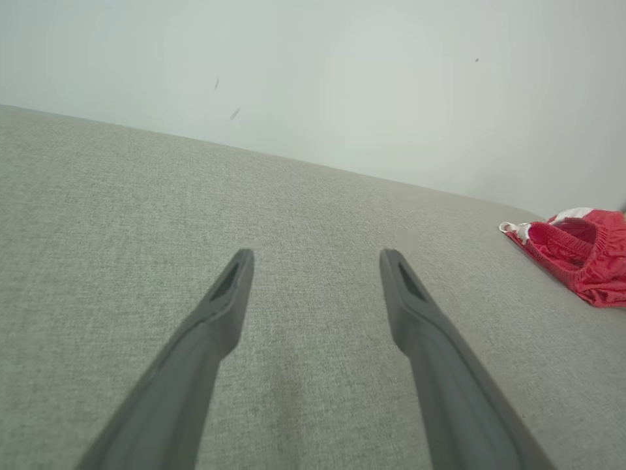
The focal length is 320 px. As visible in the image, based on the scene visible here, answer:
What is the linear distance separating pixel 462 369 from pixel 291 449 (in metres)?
0.093

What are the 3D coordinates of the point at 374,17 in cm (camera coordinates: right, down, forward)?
(8.6, -29.9, 43.7)

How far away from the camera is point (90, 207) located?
0.190m

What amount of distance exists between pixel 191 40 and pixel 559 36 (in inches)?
23.55

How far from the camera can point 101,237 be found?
6.79 inches

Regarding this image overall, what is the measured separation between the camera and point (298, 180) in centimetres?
31.5

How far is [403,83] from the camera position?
19.80 inches

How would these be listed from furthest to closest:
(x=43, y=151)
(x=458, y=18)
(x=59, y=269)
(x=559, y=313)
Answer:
(x=458, y=18) > (x=559, y=313) > (x=43, y=151) > (x=59, y=269)

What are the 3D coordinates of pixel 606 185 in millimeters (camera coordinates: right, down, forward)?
(752, -127, 776)

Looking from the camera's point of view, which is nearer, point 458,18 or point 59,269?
point 59,269

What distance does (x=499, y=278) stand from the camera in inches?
11.47

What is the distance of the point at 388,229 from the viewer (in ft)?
0.951

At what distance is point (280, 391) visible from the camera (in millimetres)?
137

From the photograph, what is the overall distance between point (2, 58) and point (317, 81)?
0.376 meters

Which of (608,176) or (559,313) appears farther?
(608,176)

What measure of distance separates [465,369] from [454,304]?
0.187 m

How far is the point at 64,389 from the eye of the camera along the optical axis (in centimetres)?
11.1

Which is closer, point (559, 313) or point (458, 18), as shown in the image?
point (559, 313)

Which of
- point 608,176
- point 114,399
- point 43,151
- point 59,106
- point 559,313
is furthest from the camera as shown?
point 608,176

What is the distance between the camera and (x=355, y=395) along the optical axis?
0.487ft

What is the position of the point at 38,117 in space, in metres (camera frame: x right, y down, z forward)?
(-0.235, -0.102, 0.265)

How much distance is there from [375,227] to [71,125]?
0.921 feet

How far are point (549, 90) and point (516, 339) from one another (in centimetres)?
58.2
